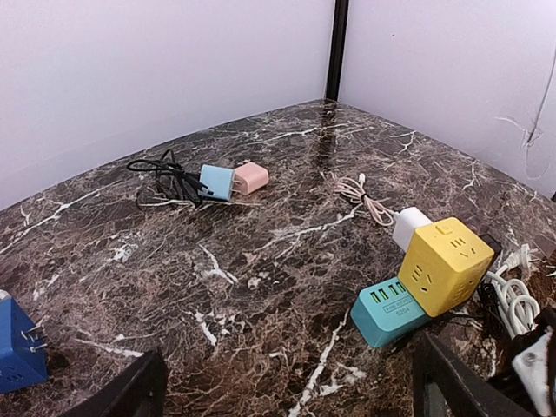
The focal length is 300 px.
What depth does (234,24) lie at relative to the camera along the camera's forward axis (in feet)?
1.862

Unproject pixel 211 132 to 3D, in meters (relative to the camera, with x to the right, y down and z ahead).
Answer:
(-0.123, -0.161, 0.598)

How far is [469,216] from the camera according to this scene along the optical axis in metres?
0.403

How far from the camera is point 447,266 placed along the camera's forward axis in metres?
0.204

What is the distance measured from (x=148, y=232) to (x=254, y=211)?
14.1 centimetres

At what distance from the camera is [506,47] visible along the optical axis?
0.473 metres

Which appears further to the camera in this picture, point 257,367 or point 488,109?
point 488,109

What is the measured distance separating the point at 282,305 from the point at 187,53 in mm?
512

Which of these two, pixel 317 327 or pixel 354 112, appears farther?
pixel 354 112

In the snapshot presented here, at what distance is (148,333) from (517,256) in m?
0.480

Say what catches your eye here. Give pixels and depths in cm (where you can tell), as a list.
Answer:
- teal USB block [391,311]: 23.8 cm
- pink charger [252,177]: 41.1 cm
- white plug [410,228]
- black cable [163,181]
- blue adapter [17,347]
- yellow cube socket [445,265]: 20.7 cm

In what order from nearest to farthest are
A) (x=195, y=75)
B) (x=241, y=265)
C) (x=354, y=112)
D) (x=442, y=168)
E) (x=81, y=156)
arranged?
(x=241, y=265) < (x=81, y=156) < (x=442, y=168) < (x=195, y=75) < (x=354, y=112)

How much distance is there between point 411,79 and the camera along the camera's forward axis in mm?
705

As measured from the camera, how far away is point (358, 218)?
1.279 feet

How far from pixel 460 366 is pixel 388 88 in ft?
2.811

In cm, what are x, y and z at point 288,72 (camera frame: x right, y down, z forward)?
(4.9, -37.2, 75.2)

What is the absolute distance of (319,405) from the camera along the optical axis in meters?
0.198

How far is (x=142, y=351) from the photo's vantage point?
0.226 meters
